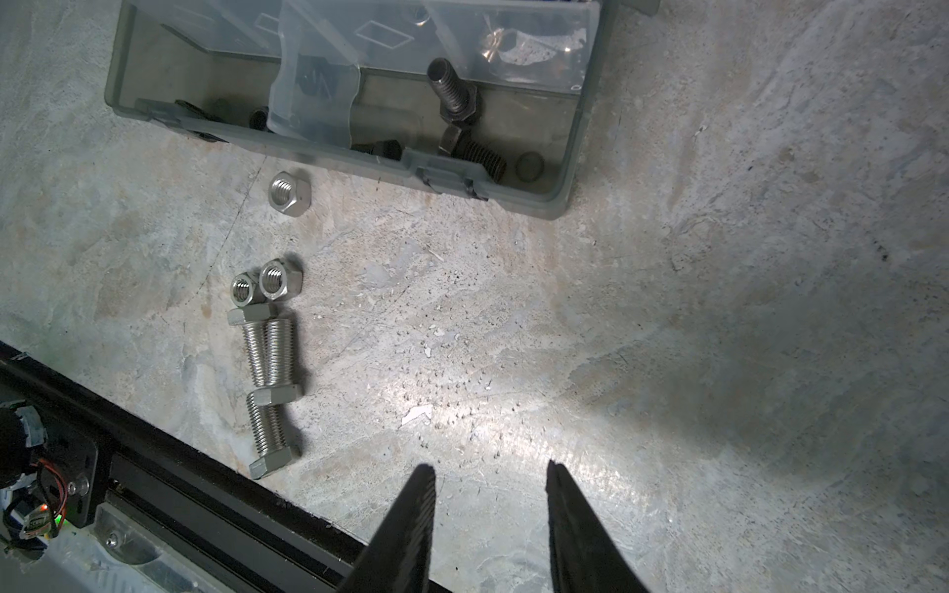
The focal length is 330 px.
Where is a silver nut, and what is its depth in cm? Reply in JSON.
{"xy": [288, 188], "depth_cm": 22.0}
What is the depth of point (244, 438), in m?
0.24
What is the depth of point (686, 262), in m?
0.16
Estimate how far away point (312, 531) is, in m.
0.22
